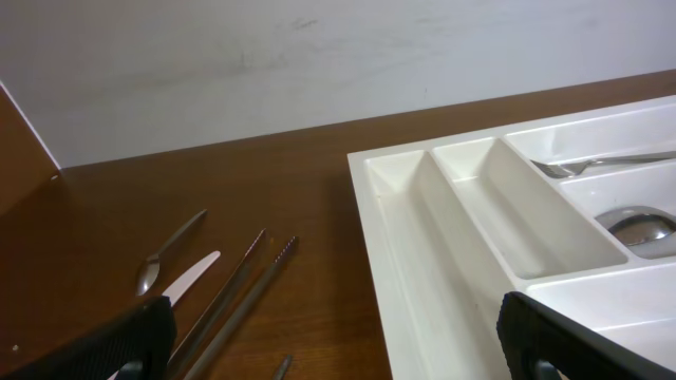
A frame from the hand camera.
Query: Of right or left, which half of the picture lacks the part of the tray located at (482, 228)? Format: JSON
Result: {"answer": "left"}
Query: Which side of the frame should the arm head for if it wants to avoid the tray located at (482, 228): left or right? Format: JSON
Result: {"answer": "left"}
